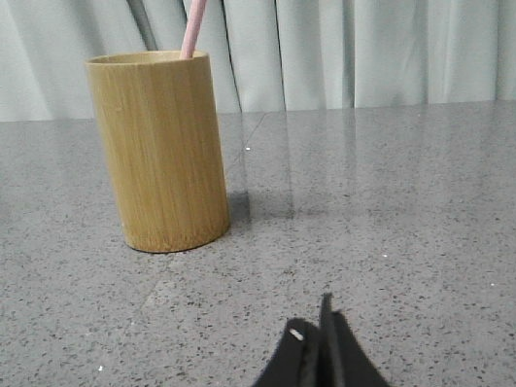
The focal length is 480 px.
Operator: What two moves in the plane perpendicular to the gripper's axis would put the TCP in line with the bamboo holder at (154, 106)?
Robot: left 0.101 m and up 0.033 m
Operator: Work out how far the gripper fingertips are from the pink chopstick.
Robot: 0.250 m
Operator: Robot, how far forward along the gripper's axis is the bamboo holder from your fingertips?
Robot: 0.209 m
